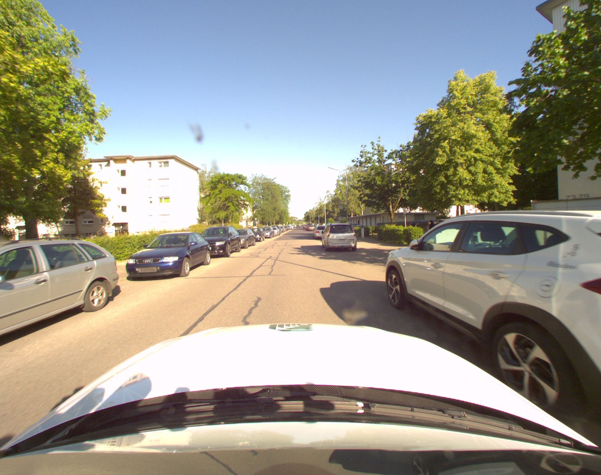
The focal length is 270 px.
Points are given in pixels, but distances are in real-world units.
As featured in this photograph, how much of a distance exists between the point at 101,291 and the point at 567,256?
22.3 ft

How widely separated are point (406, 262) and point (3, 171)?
58.7ft

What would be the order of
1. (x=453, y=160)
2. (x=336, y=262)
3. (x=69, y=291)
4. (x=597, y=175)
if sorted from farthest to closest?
(x=453, y=160) > (x=336, y=262) > (x=597, y=175) > (x=69, y=291)

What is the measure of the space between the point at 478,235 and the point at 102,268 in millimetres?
6489

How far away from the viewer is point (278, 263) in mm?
10369

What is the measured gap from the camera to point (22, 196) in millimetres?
17498

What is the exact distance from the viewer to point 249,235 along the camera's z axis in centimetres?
1980

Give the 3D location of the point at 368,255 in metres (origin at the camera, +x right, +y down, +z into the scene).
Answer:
(3.19, 0.82, 12.96)

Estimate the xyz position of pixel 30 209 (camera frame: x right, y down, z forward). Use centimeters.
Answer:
(-1839, -187, 1709)

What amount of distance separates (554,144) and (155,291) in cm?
1001

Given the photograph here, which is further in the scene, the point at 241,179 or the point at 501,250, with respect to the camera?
the point at 241,179

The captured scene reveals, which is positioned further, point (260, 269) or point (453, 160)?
point (453, 160)

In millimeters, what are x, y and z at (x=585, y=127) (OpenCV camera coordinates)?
(7135, -2734, 6931)

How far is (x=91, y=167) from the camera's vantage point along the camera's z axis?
37.9 m

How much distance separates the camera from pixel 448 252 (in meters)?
3.43

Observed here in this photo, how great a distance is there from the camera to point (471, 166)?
53.5 ft

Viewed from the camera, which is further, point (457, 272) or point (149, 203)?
point (149, 203)

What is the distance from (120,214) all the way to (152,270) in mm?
38474

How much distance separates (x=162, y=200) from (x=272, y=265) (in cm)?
3511

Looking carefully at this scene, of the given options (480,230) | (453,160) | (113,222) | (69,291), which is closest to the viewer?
(480,230)

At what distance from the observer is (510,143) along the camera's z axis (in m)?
6.89

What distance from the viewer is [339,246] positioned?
1487 centimetres

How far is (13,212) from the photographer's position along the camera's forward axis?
16314 millimetres
